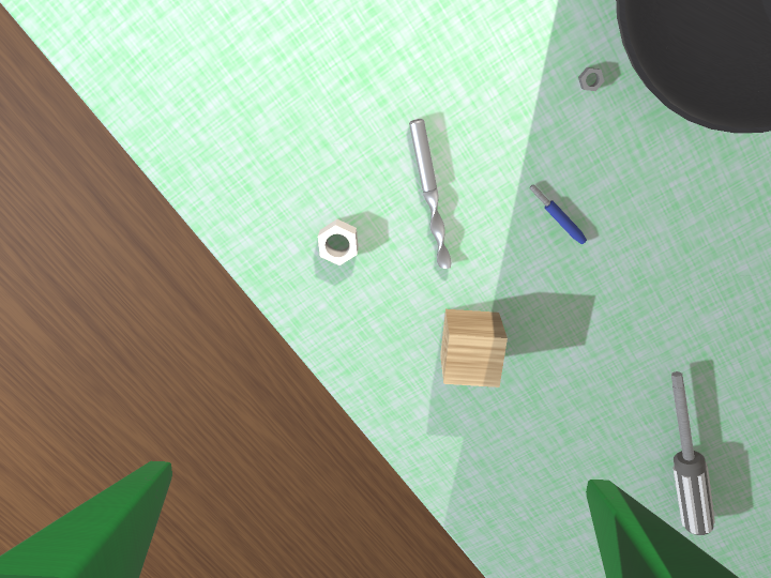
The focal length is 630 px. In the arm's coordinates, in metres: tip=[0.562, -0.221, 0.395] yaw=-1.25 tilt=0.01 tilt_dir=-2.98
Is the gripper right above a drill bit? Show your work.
Drill bit: pixel (429, 187)
Going straight down, the gripper lands at: (392, 173)
Offset right in the image ≈ 0.025 m
Offset up in the image ≈ -0.006 m
Image right, in the arm's axes = (cos(yaw), sin(yaw)) = (cos(-1.25), sin(-1.25)) = (0.315, -0.949)
Image up, in the arm's axes = (-sin(yaw), cos(yaw)) = (0.949, 0.315)
Move = offset right × image right + offset up × image up = 0.025 × (0.315, -0.949) + (-0.006) × (0.949, 0.315) = (0.002, -0.026) m
Target = tip + move = (0.562, -0.221) + (0.002, -0.026) = (0.564, -0.247) m
Length of the move = √(0.002² + (-0.026)²) = 0.026 m
Lined up (within 0.02 m)? 0.026 ≥ 0.02, so no
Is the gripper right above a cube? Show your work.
Cube: pixel (472, 348)
Going straight down, the gripper lands at: (392, 173)
Offset right in the image ≈ 0.060 m
Offset up in the image ≈ -0.109 m
Image right, in the arm's axes = (cos(yaw), sin(yaw)) = (cos(-1.25), sin(-1.25)) = (0.315, -0.949)
Image up, in the arm's axes = (-sin(yaw), cos(yaw)) = (0.949, 0.315)
Move = offset right × image right + offset up × image up = 0.060 × (0.315, -0.949) + (-0.109) × (0.949, 0.315) = (-0.085, -0.091) m
Target = tip + move = (0.562, -0.221) + (-0.085, -0.091) = (0.477, -0.312) m
Length of the move = √((-0.085)² + (-0.091)²) = 0.125 m
Lined up (within 0.02 m)? 0.125 ≥ 0.02, so no
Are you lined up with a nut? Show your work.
Nut: pixel (333, 253)
Going straight down, the gripper lands at: (392, 173)
Offset right in the image ≈ -0.039 m
Offset up in the image ≈ -0.056 m
Image right, in the arm's axes = (cos(yaw), sin(yaw)) = (cos(-1.25), sin(-1.25)) = (0.315, -0.949)
Image up, in the arm's axes = (-sin(yaw), cos(yaw)) = (0.949, 0.315)
Move = offset right × image right + offset up × image up = -0.039 × (0.315, -0.949) + (-0.056) × (0.949, 0.315) = (-0.065, 0.019) m
Target = tip + move = (0.562, -0.221) + (-0.065, 0.019) = (0.497, -0.202) m
Length of the move = √((-0.065)² + 0.019²) = 0.068 m
Lined up (within 0.02 m)? 0.068 ≥ 0.02, so no
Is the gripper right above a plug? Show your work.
Plug: pixel (560, 216)
Going straight down, the gripper lands at: (392, 173)
Offset right in the image ≈ 0.114 m
Offset up in the image ≈ -0.023 m
Image right, in the arm's axes = (cos(yaw), sin(yaw)) = (cos(-1.25), sin(-1.25)) = (0.315, -0.949)
Image up, in the arm's axes = (-sin(yaw), cos(yaw)) = (0.949, 0.315)
Move = offset right × image right + offset up × image up = 0.114 × (0.315, -0.949) + (-0.023) × (0.949, 0.315) = (0.014, -0.115) m
Target = tip + move = (0.562, -0.221) + (0.014, -0.115) = (0.576, -0.336) m
Length of the move = √(0.014² + (-0.115)²) = 0.116 m
Lined up (within 0.02 m)? 0.116 ≥ 0.02, so no
